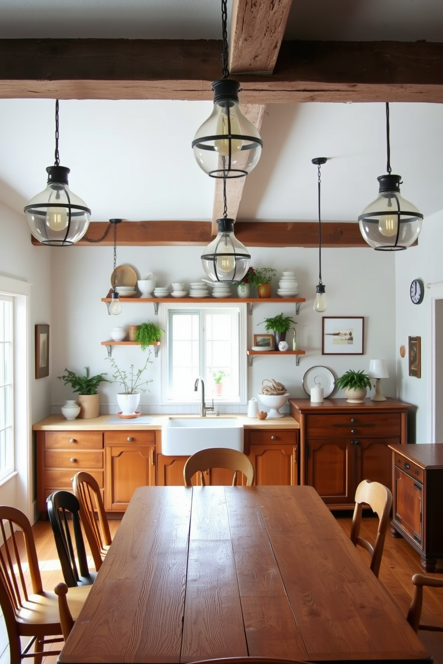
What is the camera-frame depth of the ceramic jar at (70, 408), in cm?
481.2
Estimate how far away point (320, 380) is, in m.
5.15
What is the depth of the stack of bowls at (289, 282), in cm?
496.9
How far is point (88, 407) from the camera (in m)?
4.92
